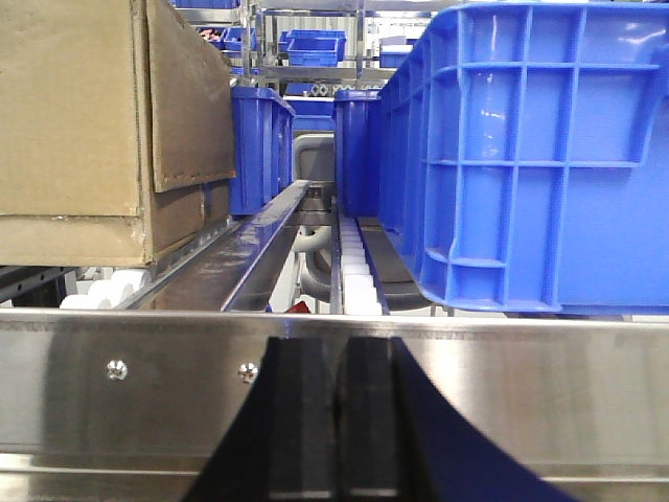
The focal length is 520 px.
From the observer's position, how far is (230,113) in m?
0.654

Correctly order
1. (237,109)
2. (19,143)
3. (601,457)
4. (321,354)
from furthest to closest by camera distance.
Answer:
(237,109) > (19,143) > (601,457) > (321,354)

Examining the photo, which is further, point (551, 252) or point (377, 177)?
point (377, 177)

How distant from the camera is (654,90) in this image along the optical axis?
0.875ft

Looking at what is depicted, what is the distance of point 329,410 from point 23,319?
0.202m

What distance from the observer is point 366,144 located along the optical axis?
75.5 cm

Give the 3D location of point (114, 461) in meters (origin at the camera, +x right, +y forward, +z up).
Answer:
(-0.100, 0.238, -0.104)

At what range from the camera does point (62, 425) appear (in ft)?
0.769

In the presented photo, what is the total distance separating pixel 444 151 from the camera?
0.307 metres

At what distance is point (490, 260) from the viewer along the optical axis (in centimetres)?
29.0

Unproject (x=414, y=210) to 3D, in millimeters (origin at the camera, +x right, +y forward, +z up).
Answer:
(61, 396, 18)

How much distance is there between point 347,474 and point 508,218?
0.234m

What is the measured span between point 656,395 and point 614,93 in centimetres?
15.2

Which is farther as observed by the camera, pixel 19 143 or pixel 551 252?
pixel 19 143

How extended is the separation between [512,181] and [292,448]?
23.6 centimetres

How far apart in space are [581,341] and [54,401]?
242 mm

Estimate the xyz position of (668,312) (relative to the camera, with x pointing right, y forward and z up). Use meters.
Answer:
(0.196, 0.306, -0.046)

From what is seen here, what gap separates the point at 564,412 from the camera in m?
0.237

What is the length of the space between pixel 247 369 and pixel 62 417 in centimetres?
8.5

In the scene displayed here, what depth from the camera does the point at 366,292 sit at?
14.14 inches

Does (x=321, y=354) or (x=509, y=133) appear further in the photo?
(x=509, y=133)

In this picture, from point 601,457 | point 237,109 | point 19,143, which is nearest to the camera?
point 601,457

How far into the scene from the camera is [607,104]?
0.900 feet
